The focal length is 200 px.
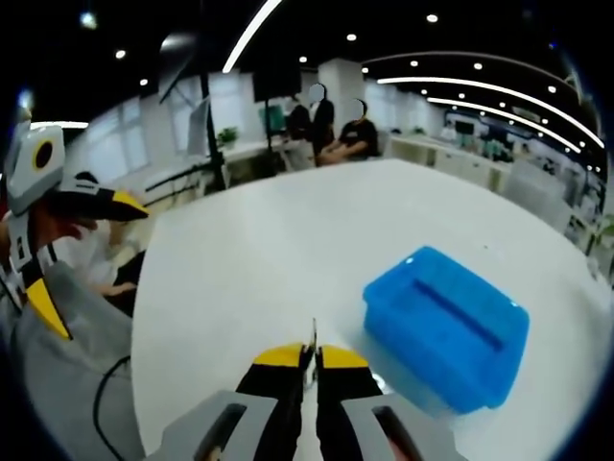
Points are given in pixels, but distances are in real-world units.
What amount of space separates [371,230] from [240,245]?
0.240m

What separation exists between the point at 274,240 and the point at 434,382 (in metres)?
0.316

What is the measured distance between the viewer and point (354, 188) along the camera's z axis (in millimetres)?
562

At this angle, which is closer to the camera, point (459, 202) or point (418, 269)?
point (418, 269)

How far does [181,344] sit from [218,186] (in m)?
0.789

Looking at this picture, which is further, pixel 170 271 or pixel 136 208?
pixel 170 271

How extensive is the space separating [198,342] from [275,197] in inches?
16.82

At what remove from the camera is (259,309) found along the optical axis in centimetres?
22.8

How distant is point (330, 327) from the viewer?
20.4cm

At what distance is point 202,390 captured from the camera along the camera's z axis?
138mm

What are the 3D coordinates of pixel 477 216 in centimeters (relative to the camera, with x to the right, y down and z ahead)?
(44.5, -7.4, 40.3)

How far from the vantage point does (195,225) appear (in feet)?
1.432

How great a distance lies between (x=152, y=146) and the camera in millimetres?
2686

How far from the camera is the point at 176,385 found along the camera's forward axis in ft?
0.446

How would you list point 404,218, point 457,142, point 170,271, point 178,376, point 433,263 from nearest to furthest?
1. point 178,376
2. point 433,263
3. point 170,271
4. point 404,218
5. point 457,142

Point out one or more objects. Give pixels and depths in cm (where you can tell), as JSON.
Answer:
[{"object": "tweezers", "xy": [314, 338]}, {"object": "container", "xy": [446, 327], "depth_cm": 17.8}]

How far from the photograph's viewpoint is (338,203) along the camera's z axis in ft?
1.569

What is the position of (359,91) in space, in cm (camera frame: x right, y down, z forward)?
(89.8, -278.6, 286.7)
